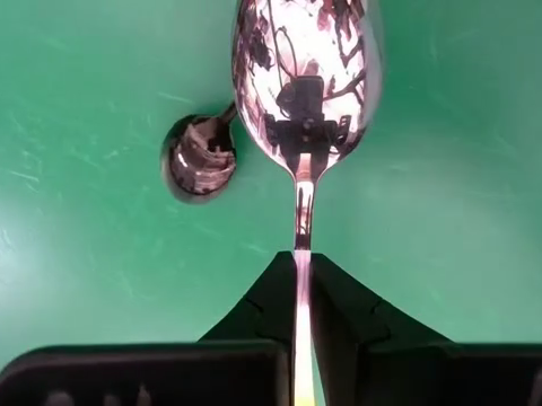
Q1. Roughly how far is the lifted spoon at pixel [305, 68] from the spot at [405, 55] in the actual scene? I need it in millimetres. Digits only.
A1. 64

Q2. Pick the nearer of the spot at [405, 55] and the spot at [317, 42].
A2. spot at [317, 42]

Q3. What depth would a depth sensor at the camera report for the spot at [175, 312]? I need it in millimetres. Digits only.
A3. 210

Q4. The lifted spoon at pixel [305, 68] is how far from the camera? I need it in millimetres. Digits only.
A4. 81

